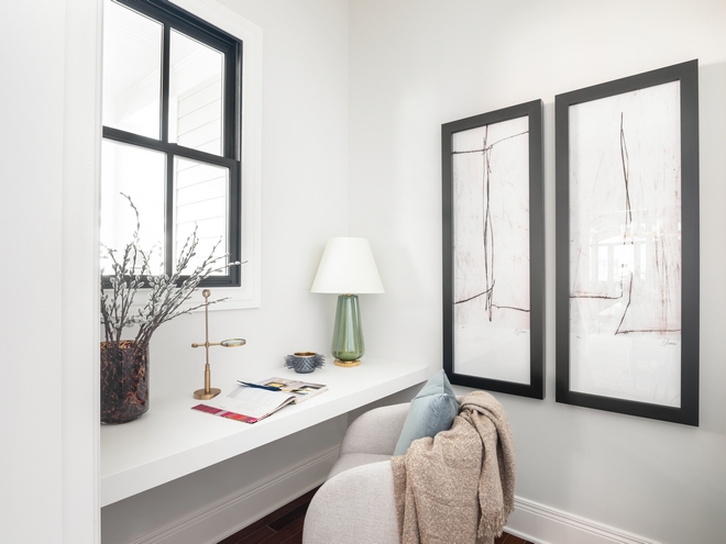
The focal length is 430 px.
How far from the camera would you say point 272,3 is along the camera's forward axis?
2.13 metres

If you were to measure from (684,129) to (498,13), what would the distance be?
994 millimetres

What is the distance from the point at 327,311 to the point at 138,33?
1.58 meters

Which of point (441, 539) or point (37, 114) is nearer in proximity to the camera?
point (37, 114)

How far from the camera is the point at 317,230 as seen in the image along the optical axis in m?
2.38

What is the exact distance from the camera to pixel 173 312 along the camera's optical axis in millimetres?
1678

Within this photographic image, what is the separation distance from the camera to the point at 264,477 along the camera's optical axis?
81.7 inches

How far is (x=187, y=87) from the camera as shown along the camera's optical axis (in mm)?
1882

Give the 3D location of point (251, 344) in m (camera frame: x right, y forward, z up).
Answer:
(-0.53, 2.04, -0.35)

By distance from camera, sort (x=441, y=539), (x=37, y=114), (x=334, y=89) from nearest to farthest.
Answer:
(x=37, y=114)
(x=441, y=539)
(x=334, y=89)

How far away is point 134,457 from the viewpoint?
114 centimetres

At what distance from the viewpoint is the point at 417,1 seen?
228 cm

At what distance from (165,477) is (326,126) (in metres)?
1.91

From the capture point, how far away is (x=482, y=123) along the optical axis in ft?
6.55

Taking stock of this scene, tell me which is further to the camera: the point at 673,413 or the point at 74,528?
the point at 673,413

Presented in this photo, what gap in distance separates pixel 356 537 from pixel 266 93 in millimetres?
1922

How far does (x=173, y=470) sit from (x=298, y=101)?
6.01 ft

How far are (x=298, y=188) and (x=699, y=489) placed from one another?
83.3 inches

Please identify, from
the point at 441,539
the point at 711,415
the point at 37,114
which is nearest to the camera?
the point at 37,114

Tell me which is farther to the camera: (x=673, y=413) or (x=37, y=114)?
(x=673, y=413)

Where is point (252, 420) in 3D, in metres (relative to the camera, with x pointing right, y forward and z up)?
(-0.36, 1.40, -0.49)

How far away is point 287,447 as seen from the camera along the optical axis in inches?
86.7

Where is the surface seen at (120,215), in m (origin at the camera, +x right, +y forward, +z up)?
(-0.93, 1.63, 0.22)
